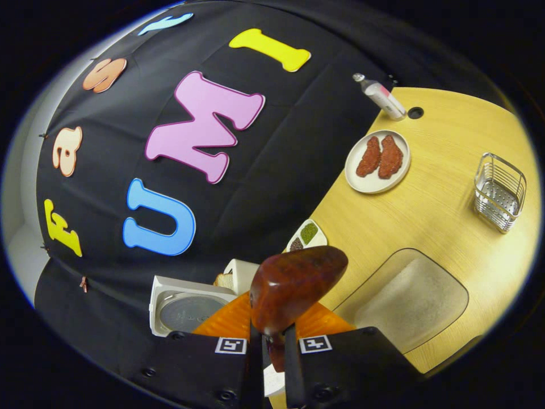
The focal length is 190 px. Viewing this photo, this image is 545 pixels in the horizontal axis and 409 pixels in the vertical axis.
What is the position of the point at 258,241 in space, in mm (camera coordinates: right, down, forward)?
(-57, 171, 735)

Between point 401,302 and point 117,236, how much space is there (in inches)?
37.40

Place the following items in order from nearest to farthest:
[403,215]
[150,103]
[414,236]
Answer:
[414,236], [403,215], [150,103]

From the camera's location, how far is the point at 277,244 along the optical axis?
0.761 metres

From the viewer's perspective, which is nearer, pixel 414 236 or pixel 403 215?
pixel 414 236

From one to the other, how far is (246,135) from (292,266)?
1.891ft

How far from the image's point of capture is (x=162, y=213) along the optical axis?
0.596 meters

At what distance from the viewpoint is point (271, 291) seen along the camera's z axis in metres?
0.063

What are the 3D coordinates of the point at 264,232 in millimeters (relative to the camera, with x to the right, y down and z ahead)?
(-33, 128, 725)

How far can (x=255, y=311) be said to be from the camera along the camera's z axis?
0.076 meters

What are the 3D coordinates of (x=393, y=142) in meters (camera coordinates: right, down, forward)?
(0.323, -0.190, 0.383)

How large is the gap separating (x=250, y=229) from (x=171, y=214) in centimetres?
31.2

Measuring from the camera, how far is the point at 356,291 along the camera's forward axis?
1.098ft

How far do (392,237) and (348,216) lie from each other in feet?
0.516

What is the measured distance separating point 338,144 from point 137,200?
2.606 ft

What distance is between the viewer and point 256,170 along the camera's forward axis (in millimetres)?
616

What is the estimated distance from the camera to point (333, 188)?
1.881 feet

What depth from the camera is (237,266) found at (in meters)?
0.569

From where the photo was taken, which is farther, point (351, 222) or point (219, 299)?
point (351, 222)

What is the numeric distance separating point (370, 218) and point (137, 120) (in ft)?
2.627

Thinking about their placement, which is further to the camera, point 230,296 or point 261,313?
point 230,296

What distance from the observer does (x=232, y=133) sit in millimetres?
548

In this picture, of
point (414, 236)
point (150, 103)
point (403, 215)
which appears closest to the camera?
point (414, 236)
